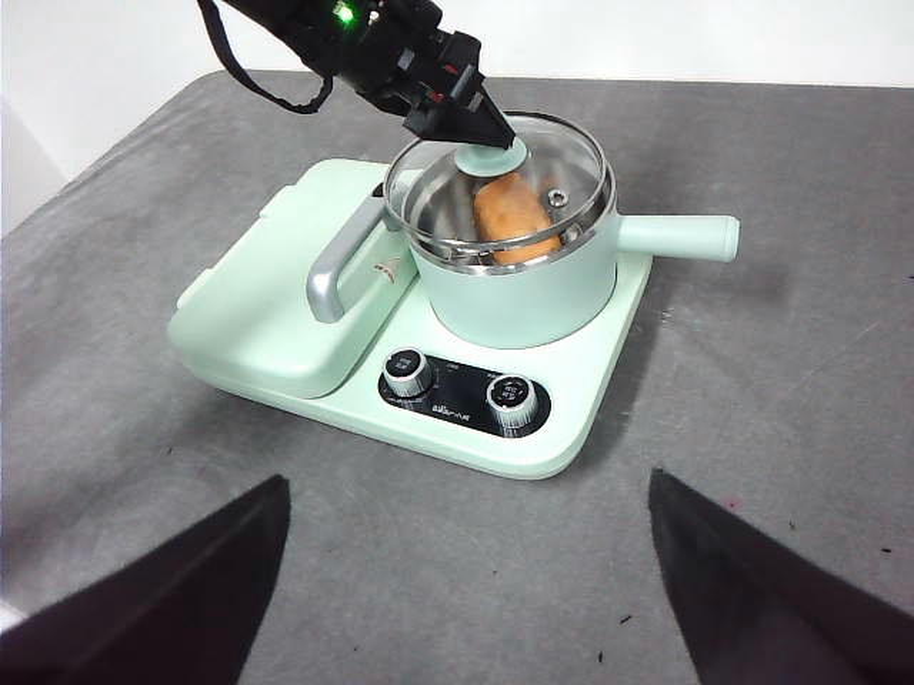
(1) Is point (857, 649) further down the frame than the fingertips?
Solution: Yes.
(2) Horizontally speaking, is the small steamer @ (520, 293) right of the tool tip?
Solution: Yes
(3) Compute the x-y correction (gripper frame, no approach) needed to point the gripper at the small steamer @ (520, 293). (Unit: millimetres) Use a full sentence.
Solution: To center the small steamer @ (520, 293) on the tool axis, the gripper moves 35 millimetres to the right and 56 millimetres down.
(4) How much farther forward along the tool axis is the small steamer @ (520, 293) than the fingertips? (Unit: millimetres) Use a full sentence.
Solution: The remaining forward travel before the fingers are even with the small steamer @ (520, 293) is 313 millimetres.
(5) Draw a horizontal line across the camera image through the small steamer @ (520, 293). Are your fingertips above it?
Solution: No.
